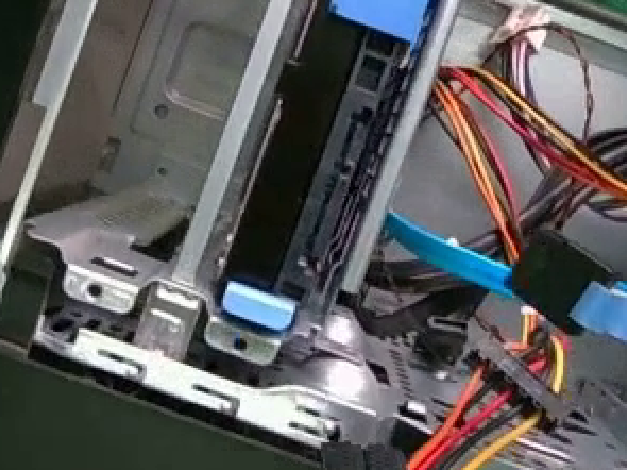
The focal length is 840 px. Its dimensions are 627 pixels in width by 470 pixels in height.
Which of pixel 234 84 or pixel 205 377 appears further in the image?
pixel 234 84

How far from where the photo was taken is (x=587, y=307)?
5.83 inches

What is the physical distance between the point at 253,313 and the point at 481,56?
0.187 m

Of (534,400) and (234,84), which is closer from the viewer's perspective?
(534,400)

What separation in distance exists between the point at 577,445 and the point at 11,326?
0.579ft

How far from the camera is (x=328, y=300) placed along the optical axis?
208 millimetres

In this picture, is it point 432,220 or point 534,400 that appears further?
point 432,220

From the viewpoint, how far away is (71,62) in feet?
0.595

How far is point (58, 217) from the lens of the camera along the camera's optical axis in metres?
0.224

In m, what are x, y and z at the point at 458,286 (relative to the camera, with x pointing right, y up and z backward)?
(0.048, -0.017, -0.284)

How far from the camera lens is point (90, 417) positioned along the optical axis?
0.185 m

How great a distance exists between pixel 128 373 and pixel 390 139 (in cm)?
8.1

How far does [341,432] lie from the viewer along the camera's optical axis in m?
0.190

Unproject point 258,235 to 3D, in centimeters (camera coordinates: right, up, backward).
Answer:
(-1.3, 0.0, -20.0)

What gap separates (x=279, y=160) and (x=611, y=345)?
8.61 inches

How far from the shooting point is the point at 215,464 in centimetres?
18.6

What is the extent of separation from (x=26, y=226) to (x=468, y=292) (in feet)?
0.489

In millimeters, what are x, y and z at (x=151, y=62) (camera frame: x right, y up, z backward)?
(-67, 71, -343)

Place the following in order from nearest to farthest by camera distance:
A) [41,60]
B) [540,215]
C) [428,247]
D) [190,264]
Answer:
[41,60] → [190,264] → [428,247] → [540,215]

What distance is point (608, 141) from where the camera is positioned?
0.301 m

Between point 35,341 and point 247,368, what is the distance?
2.00 inches

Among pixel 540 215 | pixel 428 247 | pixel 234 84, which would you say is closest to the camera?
pixel 428 247

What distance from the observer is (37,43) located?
17.6 cm
